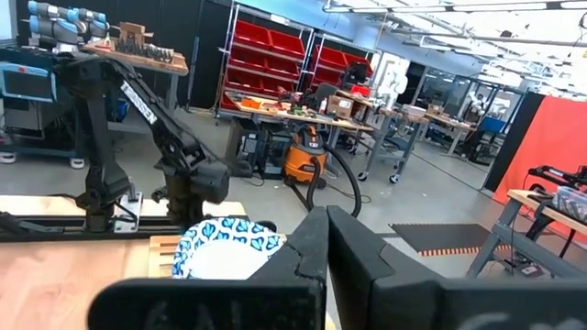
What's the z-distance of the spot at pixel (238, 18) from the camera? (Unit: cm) 438 centimetres
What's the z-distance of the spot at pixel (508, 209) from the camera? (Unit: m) 2.26 metres
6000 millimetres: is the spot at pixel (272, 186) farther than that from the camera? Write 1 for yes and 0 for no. 0
